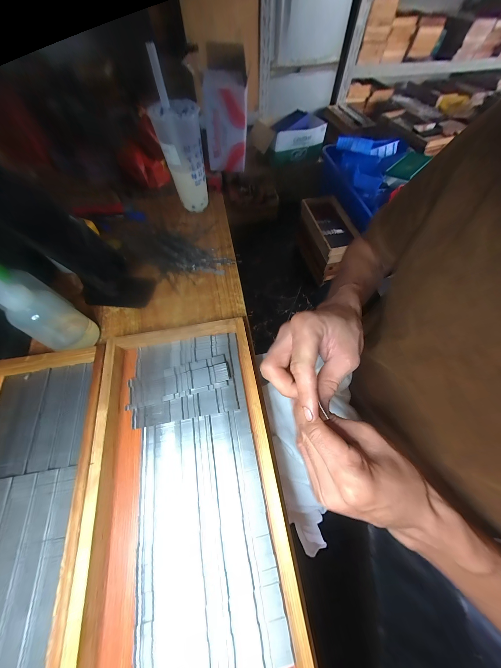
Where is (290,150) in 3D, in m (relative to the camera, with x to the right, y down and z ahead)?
(0.270, -1.227, 1.451)

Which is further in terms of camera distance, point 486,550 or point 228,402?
point 228,402

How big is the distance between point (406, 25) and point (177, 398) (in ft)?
9.632

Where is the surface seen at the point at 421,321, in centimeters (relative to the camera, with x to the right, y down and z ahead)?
(18.3, -1.4, 23.1)

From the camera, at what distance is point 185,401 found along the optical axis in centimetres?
28.9

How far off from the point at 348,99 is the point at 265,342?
2.325 meters

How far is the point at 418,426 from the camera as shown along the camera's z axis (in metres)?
0.260

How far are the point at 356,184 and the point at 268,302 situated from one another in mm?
801

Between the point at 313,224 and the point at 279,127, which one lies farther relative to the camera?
the point at 279,127

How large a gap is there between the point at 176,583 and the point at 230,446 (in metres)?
0.129

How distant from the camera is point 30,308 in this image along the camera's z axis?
263mm

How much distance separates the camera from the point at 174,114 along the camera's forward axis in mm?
384

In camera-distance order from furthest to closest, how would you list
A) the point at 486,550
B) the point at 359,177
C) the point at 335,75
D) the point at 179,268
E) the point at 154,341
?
the point at 335,75
the point at 359,177
the point at 179,268
the point at 154,341
the point at 486,550

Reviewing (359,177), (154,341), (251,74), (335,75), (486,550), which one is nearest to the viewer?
(486,550)

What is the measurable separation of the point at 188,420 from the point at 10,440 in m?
0.228

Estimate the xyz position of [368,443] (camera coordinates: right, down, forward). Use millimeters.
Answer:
(104, 96, 190)

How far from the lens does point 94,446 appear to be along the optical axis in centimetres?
24.9

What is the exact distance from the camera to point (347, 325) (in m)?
0.213

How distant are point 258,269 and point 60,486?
4.477 ft

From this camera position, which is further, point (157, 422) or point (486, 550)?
point (157, 422)

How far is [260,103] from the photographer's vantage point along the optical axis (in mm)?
1650

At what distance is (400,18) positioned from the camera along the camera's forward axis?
5.062 feet

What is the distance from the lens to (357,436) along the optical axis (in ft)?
0.644
